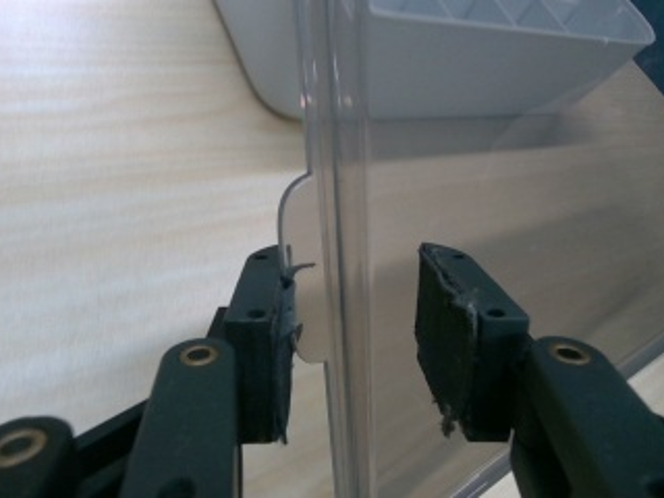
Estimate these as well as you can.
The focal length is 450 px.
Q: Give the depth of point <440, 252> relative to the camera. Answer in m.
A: About 0.103 m.
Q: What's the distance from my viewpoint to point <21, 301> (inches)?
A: About 6.2 in.
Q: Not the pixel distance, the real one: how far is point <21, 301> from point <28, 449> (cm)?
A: About 12.9 cm.
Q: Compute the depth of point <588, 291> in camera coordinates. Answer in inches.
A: About 11.9 in.
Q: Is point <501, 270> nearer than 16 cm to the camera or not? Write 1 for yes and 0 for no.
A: 0
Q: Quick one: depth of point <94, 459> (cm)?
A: About 6.2 cm.
